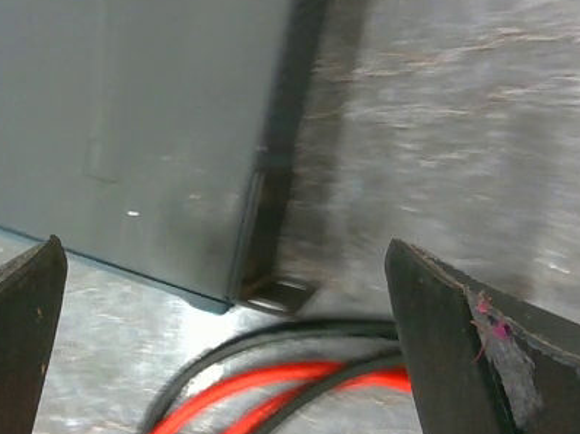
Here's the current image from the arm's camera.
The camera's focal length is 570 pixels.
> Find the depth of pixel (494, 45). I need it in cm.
19.2 cm
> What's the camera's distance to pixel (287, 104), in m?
0.185 m
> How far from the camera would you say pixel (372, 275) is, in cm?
20.8 cm
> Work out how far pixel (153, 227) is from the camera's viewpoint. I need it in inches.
7.1 in
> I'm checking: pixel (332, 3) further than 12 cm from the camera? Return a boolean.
True
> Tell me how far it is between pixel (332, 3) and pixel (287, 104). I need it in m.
0.048 m
